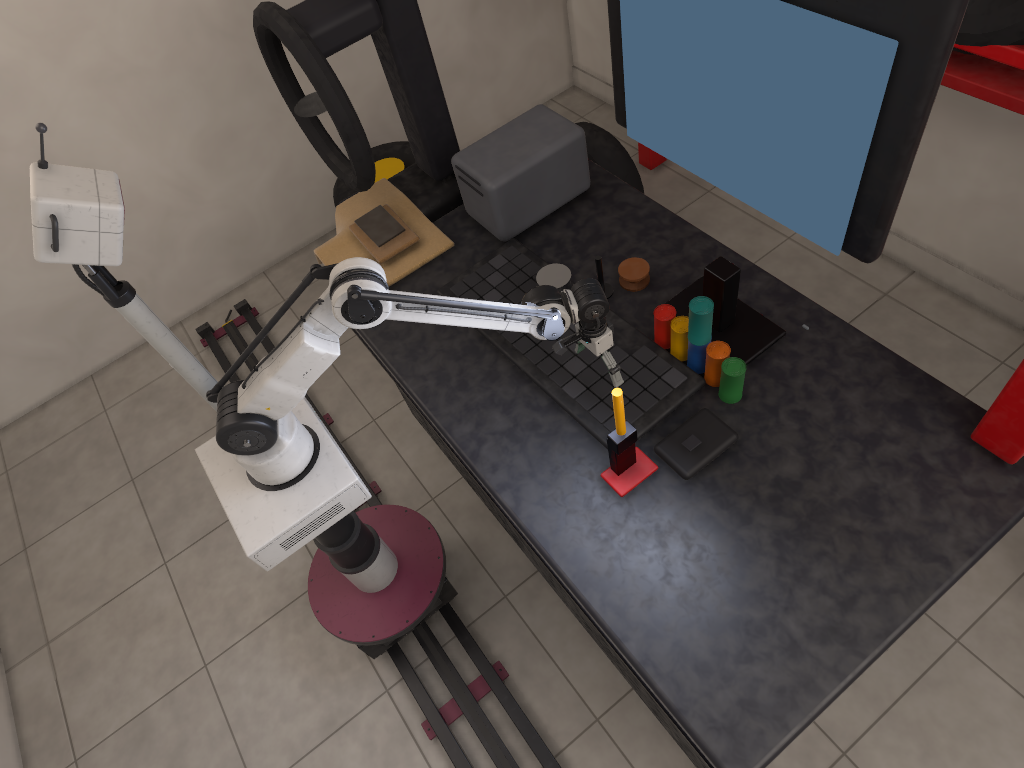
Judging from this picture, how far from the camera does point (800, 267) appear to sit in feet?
9.86

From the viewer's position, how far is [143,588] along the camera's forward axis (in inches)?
105.43

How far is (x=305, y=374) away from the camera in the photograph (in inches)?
55.99

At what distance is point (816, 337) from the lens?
69.96 inches

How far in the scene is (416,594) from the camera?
218.1 centimetres

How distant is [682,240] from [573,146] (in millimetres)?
448

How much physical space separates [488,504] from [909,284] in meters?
1.99

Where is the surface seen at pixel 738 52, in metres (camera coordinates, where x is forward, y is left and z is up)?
(1.204, -0.403, 0.590)

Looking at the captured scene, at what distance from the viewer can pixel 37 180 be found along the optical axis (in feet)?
3.89

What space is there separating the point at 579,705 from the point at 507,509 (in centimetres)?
88.9

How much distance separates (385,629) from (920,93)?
193.3 centimetres

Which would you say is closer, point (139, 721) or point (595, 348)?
point (595, 348)

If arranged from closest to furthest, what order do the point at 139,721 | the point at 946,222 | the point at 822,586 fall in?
the point at 822,586, the point at 139,721, the point at 946,222

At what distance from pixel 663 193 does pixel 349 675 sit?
2633 millimetres

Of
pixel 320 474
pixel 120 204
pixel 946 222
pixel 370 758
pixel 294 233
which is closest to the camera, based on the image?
pixel 120 204

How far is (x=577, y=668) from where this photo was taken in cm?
220.7

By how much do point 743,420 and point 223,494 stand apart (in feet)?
4.23

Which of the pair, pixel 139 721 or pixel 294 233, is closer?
pixel 139 721

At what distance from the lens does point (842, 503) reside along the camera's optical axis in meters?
1.51

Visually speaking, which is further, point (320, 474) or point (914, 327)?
point (914, 327)

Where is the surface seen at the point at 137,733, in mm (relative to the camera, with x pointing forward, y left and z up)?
(2350, 1300, -1214)

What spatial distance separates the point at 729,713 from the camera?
131.4 cm

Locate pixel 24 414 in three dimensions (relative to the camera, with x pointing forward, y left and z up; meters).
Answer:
(3.375, 2.432, -0.152)
